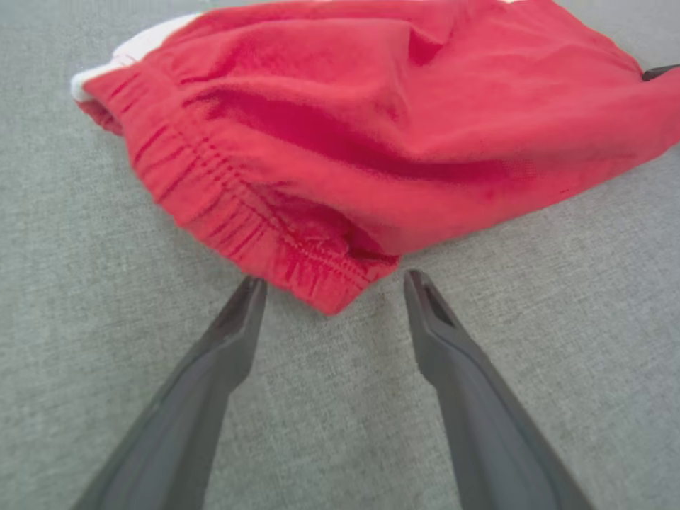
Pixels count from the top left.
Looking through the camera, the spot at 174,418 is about 62 mm away.
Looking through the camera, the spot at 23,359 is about 93 mm away.
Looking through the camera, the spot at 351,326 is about 112 mm away.
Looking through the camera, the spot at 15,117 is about 128 mm away.
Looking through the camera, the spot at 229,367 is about 77 mm away.
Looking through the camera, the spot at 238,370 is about 80 mm away.
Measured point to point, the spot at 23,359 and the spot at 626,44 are 385 mm apart.
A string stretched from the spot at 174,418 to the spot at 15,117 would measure 146 mm.
